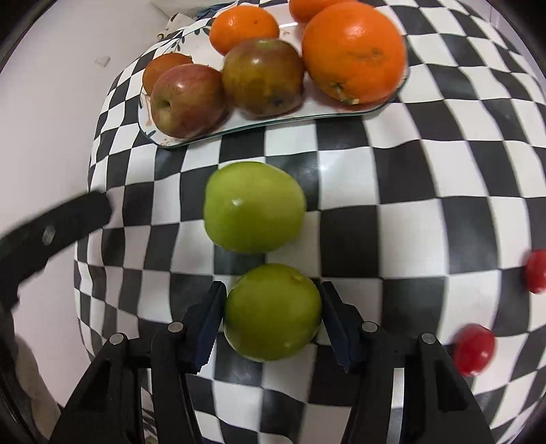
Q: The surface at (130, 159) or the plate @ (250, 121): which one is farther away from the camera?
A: Of the surface at (130, 159) and the plate @ (250, 121), the one farther from the camera is the surface at (130, 159).
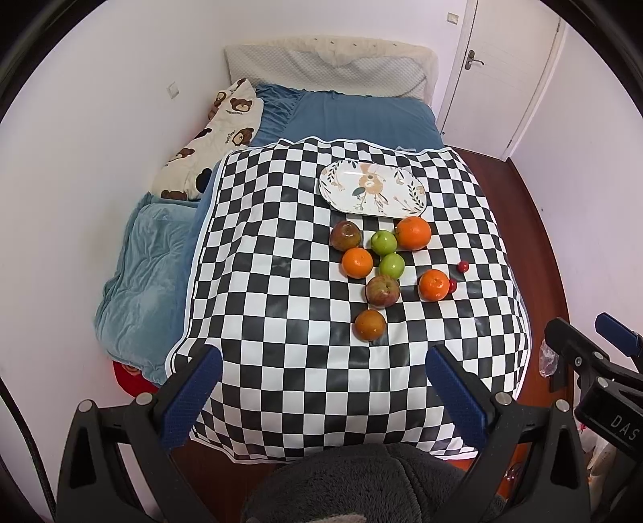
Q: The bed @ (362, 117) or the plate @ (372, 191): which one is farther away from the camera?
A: Of the bed @ (362, 117) and the plate @ (372, 191), the one farther from the camera is the bed.
